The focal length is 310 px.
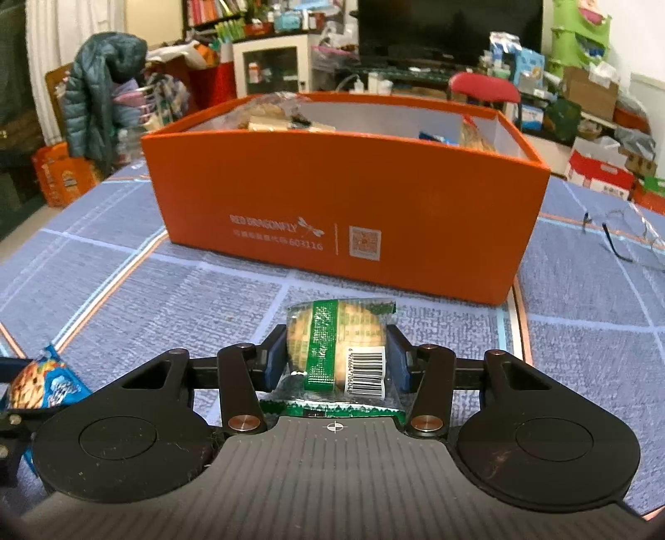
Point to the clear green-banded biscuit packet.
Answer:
(339, 353)

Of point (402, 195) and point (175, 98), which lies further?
point (175, 98)

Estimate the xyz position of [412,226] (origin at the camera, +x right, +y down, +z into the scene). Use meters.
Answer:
(0.042, -0.020, 0.178)

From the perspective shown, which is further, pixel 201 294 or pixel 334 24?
pixel 334 24

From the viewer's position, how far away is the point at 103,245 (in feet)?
0.88

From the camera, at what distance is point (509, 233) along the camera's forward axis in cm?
16.0

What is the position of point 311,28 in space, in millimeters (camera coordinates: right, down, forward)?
(-156, -1250, 1326)

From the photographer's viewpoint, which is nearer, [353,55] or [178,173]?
[178,173]

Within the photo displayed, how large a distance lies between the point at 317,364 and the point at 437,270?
0.11 m

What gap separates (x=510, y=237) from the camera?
6.36 inches

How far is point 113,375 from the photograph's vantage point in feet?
0.49

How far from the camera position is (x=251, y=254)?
0.23 m

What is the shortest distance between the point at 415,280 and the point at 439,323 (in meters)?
0.03

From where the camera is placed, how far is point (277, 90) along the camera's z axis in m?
1.61

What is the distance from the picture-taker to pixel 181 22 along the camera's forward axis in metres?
1.58

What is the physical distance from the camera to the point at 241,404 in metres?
0.06

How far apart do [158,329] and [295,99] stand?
22.9 cm

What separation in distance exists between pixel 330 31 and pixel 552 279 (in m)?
1.79

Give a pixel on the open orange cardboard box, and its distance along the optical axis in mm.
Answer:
(345, 200), 180 mm
